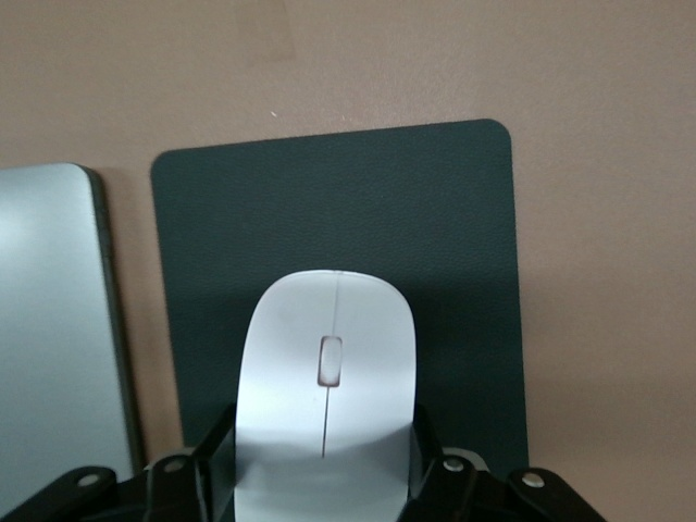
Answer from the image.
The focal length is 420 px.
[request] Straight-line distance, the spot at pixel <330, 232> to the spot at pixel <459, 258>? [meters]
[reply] 0.060 m.
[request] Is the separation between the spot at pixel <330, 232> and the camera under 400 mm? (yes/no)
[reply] Yes.
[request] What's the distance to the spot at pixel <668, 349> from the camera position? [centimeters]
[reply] 19.3 cm.
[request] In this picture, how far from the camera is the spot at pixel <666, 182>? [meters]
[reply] 0.188 m.
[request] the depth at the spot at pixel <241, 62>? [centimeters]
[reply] 18.8 cm.
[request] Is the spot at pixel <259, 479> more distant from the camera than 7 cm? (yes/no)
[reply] Yes.
